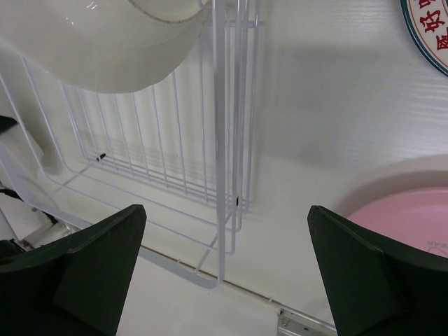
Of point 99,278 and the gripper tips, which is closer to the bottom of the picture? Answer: Point 99,278
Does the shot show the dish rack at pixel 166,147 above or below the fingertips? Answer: Above
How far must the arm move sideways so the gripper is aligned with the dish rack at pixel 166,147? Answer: Left by 7.4 cm
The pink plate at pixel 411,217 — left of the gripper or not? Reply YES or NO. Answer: NO
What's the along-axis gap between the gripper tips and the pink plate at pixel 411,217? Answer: 4.5 cm
